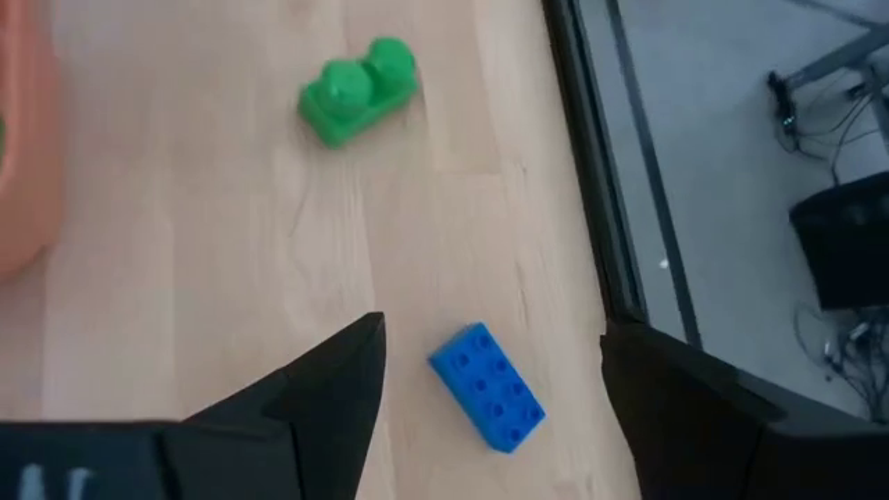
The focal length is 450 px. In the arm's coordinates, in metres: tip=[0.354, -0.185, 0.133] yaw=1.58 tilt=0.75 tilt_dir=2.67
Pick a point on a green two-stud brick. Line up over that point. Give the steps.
Green two-stud brick: at (356, 92)
Going straight down, the gripper lands at: (357, 358)
Offset right in the picture ≈ -0.019 m
Offset up in the picture ≈ 0.125 m
Picture right, in the arm's axes = (cos(yaw), sin(yaw)) = (cos(1.58), sin(1.58)) = (-0.009, 1.000)
Picture up, in the arm's axes = (-sin(yaw), cos(yaw)) = (-1.000, -0.009)
Move = offset right × picture right + offset up × picture up = -0.019 × (-0.009, 1.000) + 0.125 × (-1.000, -0.009) = (-0.125, -0.020) m
Target = tip + move = (0.354, -0.185) + (-0.125, -0.020) = (0.229, -0.205) m
Distance to move = √((-0.125)² + (-0.020)²) = 0.127 m
Already lined up (within 0.02 m)? 0.127 ≥ 0.02, so no
